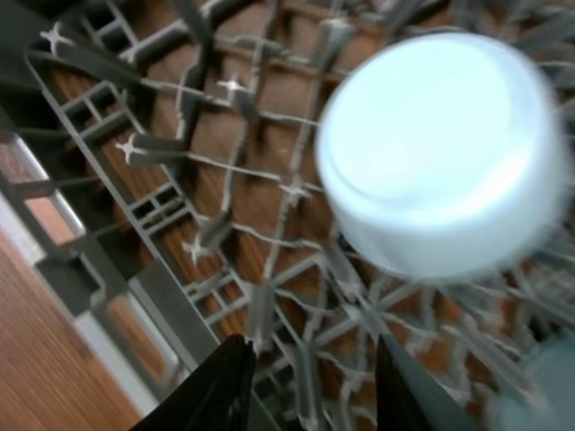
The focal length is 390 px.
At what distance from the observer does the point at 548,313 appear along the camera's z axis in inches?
9.80

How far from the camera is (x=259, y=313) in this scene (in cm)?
25.9

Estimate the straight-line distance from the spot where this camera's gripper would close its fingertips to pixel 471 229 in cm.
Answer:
8.9

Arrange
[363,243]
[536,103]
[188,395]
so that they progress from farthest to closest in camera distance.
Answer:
[363,243] > [536,103] > [188,395]

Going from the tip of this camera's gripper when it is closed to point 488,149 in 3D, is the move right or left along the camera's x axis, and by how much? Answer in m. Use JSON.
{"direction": "right", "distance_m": 0.072}

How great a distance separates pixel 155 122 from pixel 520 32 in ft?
0.75

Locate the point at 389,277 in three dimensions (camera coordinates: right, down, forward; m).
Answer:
(0.069, 0.041, 0.255)

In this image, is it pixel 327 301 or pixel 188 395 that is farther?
pixel 327 301

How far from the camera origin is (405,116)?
16.2cm

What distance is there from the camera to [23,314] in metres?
0.28

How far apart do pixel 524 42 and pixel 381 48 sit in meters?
0.08

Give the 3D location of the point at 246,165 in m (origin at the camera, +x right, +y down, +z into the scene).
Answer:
(-0.025, -0.031, 0.245)

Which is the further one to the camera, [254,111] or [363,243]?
[254,111]

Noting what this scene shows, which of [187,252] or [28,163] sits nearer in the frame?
[28,163]

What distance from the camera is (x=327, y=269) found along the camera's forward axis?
0.844ft

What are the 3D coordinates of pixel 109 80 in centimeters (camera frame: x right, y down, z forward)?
(-9.8, -7.5, 22.2)

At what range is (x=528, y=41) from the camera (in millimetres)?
220

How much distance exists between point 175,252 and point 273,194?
7.4 centimetres

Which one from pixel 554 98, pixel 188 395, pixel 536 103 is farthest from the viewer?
pixel 554 98

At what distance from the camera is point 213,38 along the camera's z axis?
0.23 m

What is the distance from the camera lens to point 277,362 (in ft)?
0.89

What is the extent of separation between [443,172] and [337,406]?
200 mm

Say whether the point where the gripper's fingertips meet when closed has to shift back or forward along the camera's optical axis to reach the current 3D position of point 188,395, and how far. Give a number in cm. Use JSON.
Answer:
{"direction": "back", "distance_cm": 3.0}

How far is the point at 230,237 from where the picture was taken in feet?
0.84

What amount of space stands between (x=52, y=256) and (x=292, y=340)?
0.16 m

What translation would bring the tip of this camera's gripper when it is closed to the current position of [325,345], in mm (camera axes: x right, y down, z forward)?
(21, 56, 172)

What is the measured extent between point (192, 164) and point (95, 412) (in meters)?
0.20
